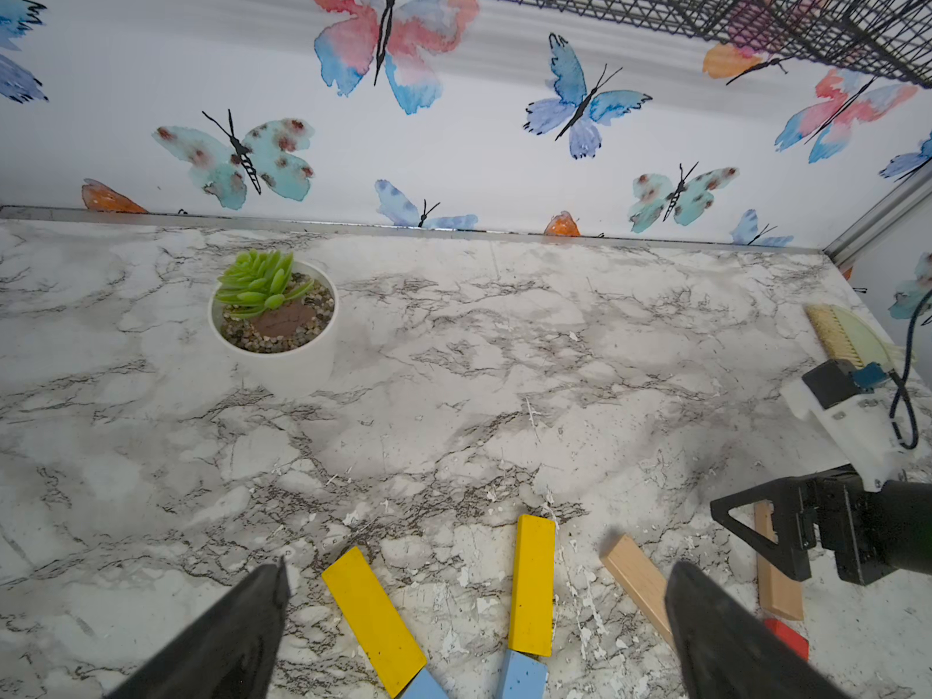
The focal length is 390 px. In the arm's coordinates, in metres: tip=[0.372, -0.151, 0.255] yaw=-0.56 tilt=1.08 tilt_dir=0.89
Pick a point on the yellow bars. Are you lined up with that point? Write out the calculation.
Yellow bars: pixel (373, 620)
Where the gripper would land, going straight down: (401, 619)
Gap right in the picture ≈ -0.020 m
Gap up in the picture ≈ -0.001 m
Picture right, in the arm's axes = (cos(yaw), sin(yaw)) = (cos(-0.56), sin(-0.56)) = (0.847, -0.531)
Picture up, in the arm's axes = (-sin(yaw), cos(yaw)) = (0.531, 0.847)
Move = gap right * picture right + gap up * picture up = -0.020 * (0.847, -0.531) + (-0.001) * (0.531, 0.847) = (-0.017, 0.010) m
Target = tip + move = (0.372, -0.151) + (-0.017, 0.010) = (0.355, -0.141) m
Distance to move = sqrt((-0.017)^2 + 0.010^2) = 0.01972 m
Lined up (within 0.02 m)? 0.01972 < 0.02, so yes
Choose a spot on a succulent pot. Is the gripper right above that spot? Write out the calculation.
Succulent pot: pixel (274, 314)
Where the gripper would land, going straight down: (401, 619)
Gap right in the picture ≈ -0.118 m
Gap up in the picture ≈ 0.180 m
Picture right, in the arm's axes = (cos(yaw), sin(yaw)) = (cos(-0.56), sin(-0.56)) = (0.847, -0.531)
Picture up, in the arm's axes = (-sin(yaw), cos(yaw)) = (0.531, 0.847)
Move = gap right * picture right + gap up * picture up = -0.118 * (0.847, -0.531) + 0.180 * (0.531, 0.847) = (-0.004, 0.215) m
Target = tip + move = (0.372, -0.151) + (-0.004, 0.215) = (0.368, 0.064) m
Distance to move = sqrt((-0.004)^2 + 0.215^2) = 0.215 m
Lined up (within 0.02 m)? 0.215 >= 0.02, so no
